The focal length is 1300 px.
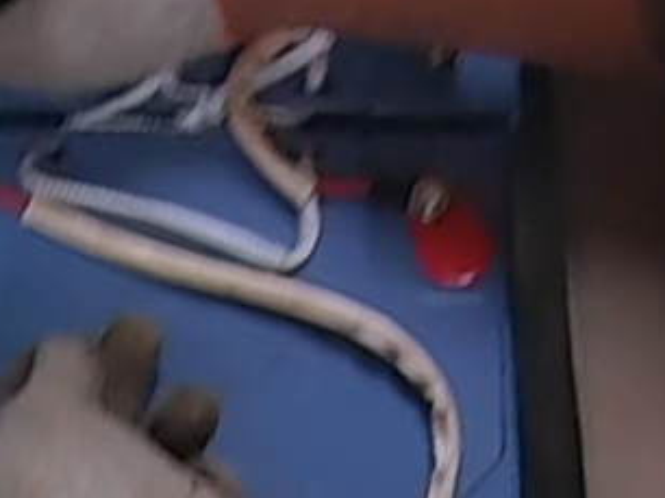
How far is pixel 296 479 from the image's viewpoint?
18.31 inches

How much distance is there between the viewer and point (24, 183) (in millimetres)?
477

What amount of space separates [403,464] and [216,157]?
130mm

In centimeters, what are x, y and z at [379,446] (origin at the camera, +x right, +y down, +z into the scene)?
(1.6, 7.0, 46.5)

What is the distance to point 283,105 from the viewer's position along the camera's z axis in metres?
0.495

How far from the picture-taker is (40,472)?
386mm

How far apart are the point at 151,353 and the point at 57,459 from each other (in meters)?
0.079

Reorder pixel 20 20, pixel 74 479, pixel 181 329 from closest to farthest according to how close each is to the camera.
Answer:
pixel 74 479, pixel 20 20, pixel 181 329

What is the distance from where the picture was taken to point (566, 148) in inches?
19.49

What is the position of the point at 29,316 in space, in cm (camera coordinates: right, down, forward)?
(-11.2, 2.5, 47.8)

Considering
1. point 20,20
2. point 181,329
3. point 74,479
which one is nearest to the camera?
point 74,479

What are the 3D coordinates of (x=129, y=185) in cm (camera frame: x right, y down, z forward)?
(-7.5, -2.3, 47.6)

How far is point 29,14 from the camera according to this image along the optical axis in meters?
0.427

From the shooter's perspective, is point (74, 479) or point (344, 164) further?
point (344, 164)

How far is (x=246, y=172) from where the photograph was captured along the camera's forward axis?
0.478 m

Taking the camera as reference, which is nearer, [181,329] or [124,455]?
[124,455]

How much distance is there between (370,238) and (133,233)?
8.7 cm

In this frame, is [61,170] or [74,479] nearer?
[74,479]

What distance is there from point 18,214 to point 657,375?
234mm

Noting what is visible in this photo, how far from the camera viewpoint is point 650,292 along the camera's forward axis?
1.466 ft

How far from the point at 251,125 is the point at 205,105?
20 millimetres

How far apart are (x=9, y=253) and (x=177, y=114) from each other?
8.1 centimetres

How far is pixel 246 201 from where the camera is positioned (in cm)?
47.6
